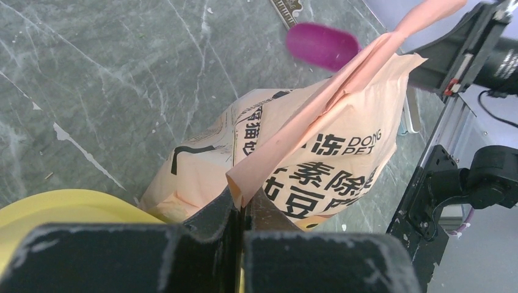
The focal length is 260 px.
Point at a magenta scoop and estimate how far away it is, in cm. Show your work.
Position in the image: (326, 47)
Edges: (316, 65), (328, 27)
Size in the image = sqrt((328 - 316)**2 + (65 - 27)**2) = 40 px
Real size ~ 5.7 cm
Depth = focal length * real size / size in the image = 260 * 5.7 / 40 = 37.0 cm
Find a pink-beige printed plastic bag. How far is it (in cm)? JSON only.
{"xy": [299, 143], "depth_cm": 11.6}
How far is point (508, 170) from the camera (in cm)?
37.8
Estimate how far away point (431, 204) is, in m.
0.480
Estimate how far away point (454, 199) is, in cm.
45.3
